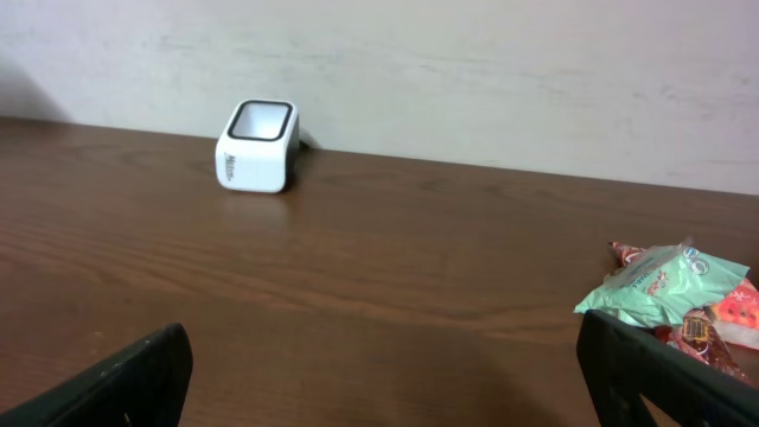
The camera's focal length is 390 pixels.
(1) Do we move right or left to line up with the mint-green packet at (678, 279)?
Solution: right
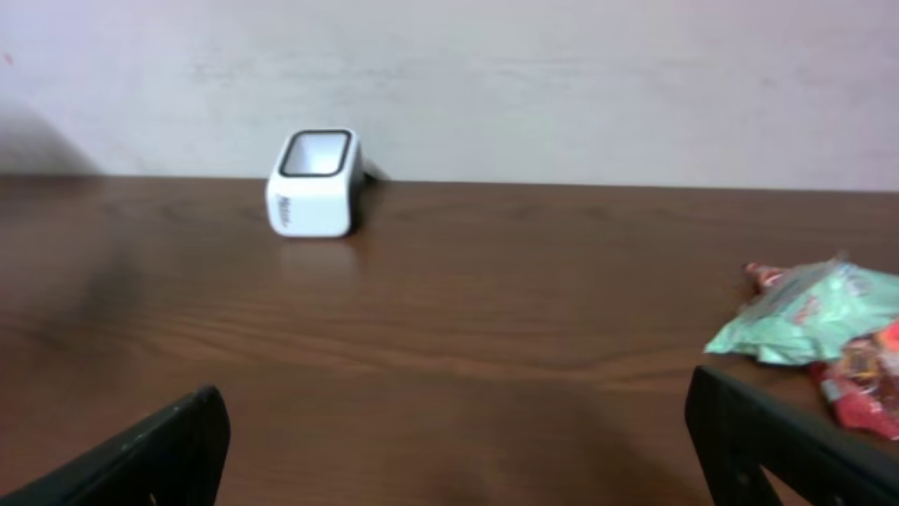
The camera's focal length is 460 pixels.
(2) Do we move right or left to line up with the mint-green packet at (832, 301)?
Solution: right
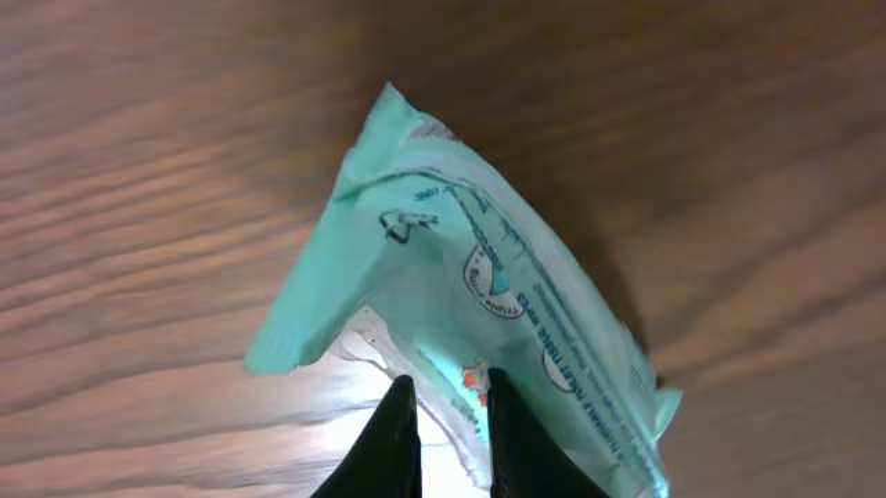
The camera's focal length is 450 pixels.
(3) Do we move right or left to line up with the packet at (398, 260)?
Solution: left
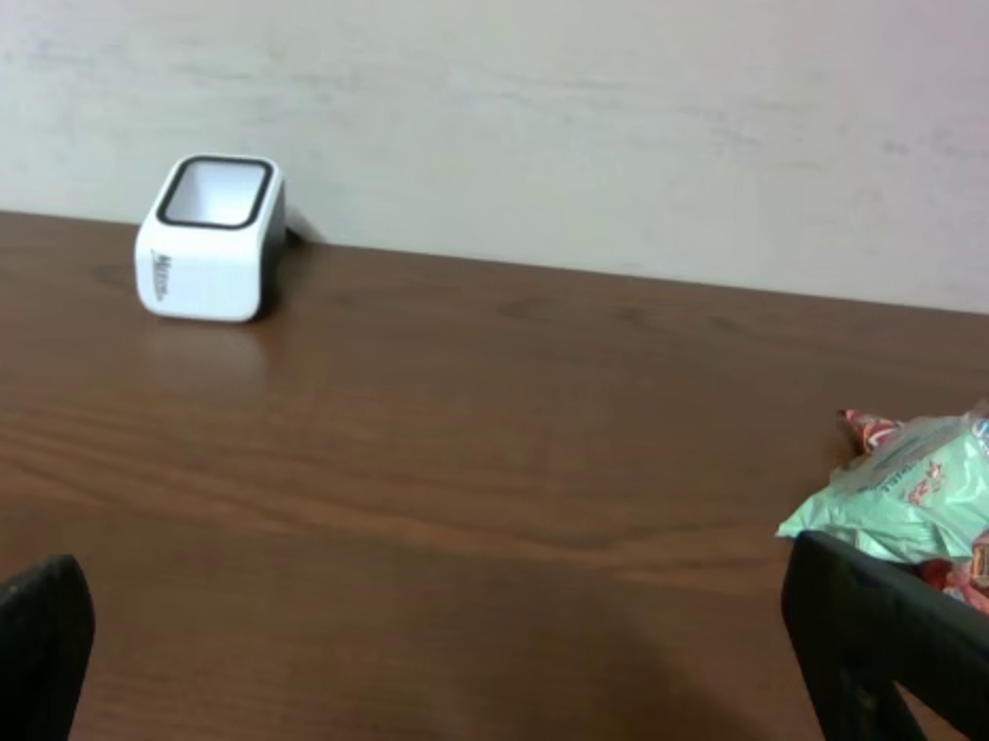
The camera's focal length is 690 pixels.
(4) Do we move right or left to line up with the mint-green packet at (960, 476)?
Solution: right
